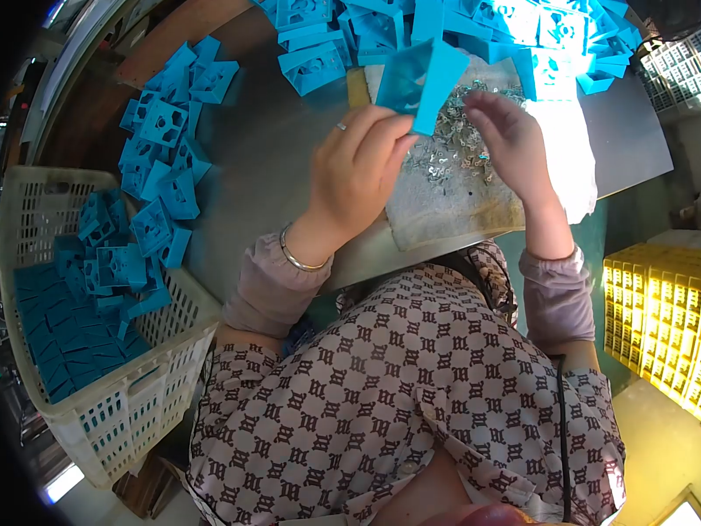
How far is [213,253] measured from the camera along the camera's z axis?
0.46 metres

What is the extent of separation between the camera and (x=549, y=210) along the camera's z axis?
0.21 m

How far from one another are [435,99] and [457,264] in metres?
0.31

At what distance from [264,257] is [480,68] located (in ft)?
1.32

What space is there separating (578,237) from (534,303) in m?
1.11

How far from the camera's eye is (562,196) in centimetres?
30.5

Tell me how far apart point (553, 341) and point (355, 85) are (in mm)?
458

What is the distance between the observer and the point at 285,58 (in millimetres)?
304

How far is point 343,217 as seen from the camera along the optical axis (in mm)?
213

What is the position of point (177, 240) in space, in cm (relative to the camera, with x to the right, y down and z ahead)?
(-32.5, -3.9, 42.7)

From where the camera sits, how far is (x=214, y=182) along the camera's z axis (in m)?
0.44

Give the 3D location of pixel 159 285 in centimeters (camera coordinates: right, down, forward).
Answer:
(-37.8, 4.6, 42.9)

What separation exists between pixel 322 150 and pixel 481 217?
25.9 centimetres

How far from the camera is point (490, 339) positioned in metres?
0.23

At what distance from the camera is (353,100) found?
1.146ft

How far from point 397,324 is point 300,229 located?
0.13 meters

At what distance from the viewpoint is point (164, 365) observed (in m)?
0.32

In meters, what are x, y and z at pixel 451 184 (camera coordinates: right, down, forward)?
(0.135, -0.108, 0.338)
